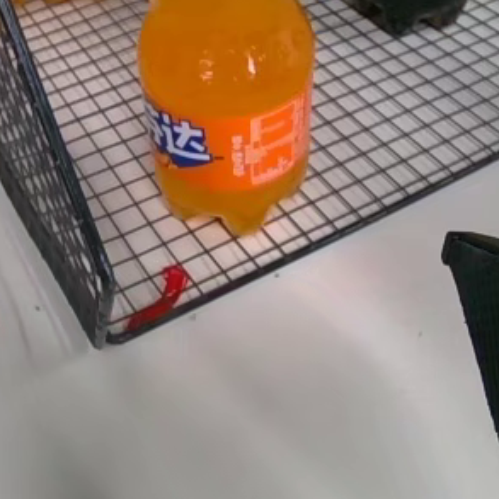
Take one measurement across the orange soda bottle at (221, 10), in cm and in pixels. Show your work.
Physical span ≈ 5.2 cm
Opposite edges: (150, 10), (303, 10)
Span in pixels = 303 − 150 = 153 px
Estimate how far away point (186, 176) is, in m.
0.259
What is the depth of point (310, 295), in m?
0.254
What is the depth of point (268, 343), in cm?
24.2
